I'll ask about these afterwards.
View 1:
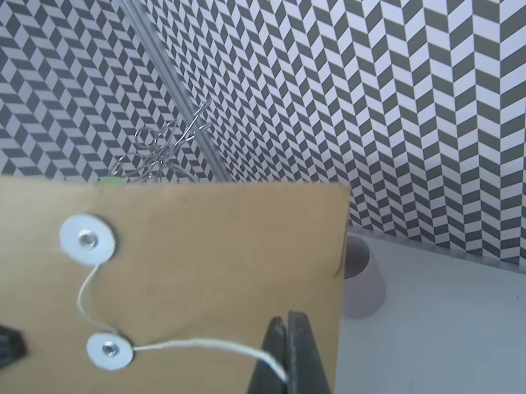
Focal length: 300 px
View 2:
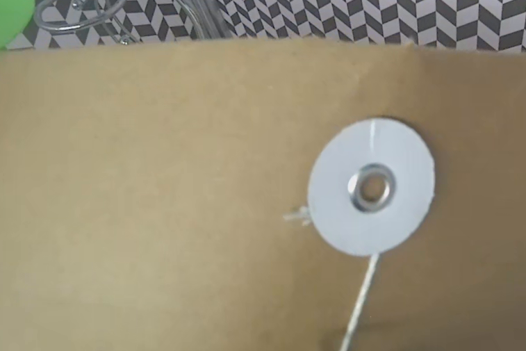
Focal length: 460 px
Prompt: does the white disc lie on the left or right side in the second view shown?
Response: Right.

